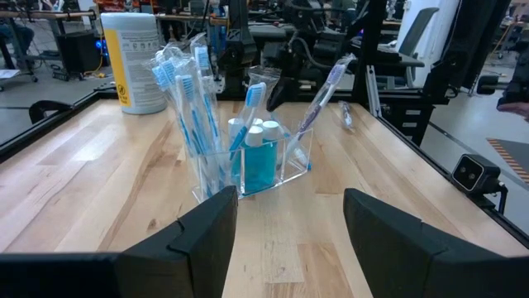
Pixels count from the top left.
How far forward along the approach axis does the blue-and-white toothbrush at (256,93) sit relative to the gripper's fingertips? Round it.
19 centimeters.
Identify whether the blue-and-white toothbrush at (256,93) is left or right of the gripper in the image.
Left.
